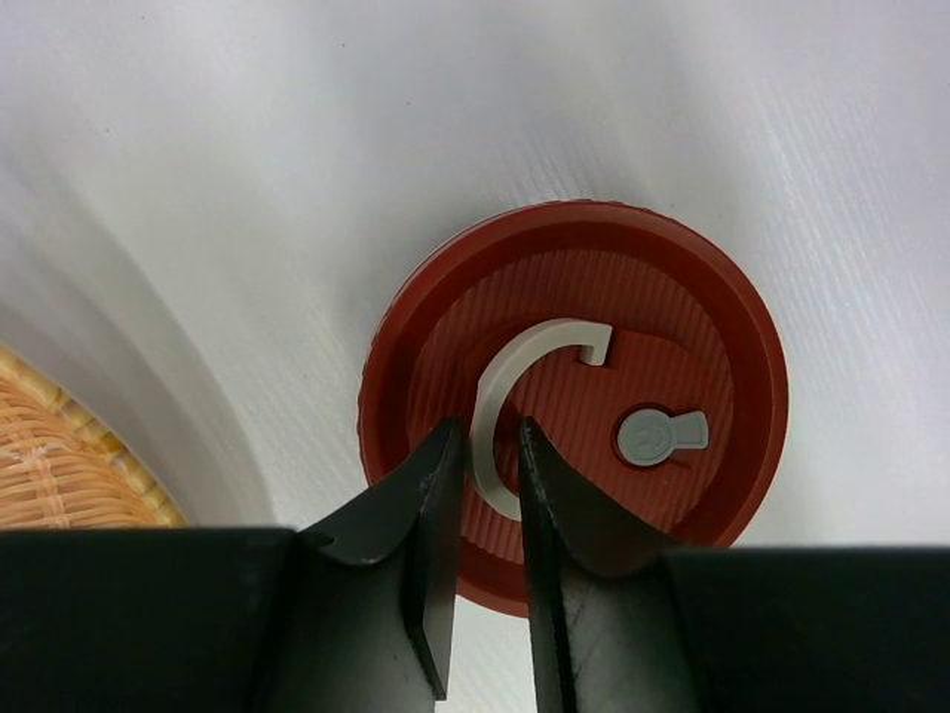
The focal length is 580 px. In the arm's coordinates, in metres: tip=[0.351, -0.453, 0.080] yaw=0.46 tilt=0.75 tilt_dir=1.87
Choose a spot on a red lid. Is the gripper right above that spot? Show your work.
Red lid: pixel (693, 342)
Spot straight below the gripper: (486, 432)
Offset right in the picture ≈ 0.056 m
Offset up in the picture ≈ 0.021 m
Picture right, in the arm's axes = (cos(yaw), sin(yaw)) = (cos(0.46), sin(0.46)) = (0.896, 0.444)
Picture up, in the arm's axes = (-sin(yaw), cos(yaw)) = (-0.444, 0.896)
Move = offset right · picture right + offset up · picture up = 0.056 · (0.896, 0.444) + 0.021 · (-0.444, 0.896) = (0.041, 0.044) m
Goal = tip + move = (0.351, -0.453) + (0.041, 0.044) = (0.392, -0.409) m
Length of the move = √(0.041² + 0.044²) = 0.060 m
Lined up (within 0.02 m)? 0.060 ≥ 0.02, so no
